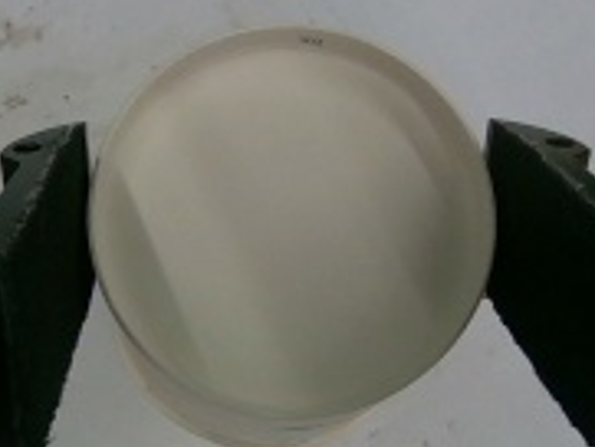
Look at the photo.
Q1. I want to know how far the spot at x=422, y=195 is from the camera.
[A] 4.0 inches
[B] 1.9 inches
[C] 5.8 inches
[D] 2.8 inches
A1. [A] 4.0 inches

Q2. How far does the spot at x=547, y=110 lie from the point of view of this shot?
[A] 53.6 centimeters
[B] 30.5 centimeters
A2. [B] 30.5 centimeters

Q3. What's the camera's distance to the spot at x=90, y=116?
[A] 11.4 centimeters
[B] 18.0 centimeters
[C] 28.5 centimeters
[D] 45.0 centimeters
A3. [C] 28.5 centimeters

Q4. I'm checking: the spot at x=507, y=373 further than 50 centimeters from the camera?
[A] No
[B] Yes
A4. [A] No

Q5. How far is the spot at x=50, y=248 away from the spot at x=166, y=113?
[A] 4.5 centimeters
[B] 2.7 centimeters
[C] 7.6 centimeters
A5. [B] 2.7 centimeters

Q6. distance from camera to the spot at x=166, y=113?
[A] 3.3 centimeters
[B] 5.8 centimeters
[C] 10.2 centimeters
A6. [C] 10.2 centimeters

